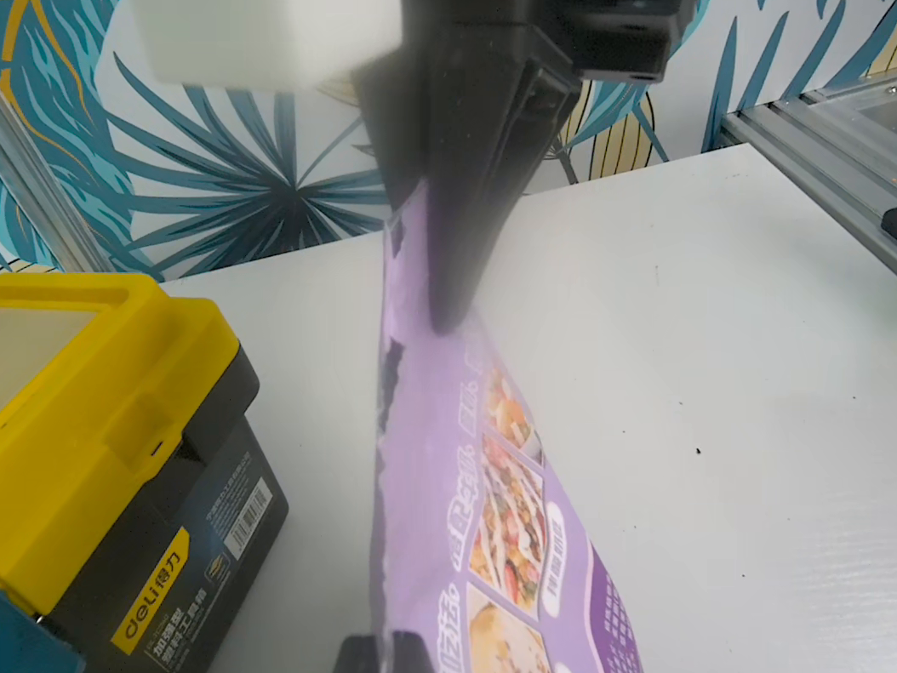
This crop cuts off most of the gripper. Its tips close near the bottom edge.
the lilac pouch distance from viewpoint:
13.3 centimeters
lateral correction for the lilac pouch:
Right
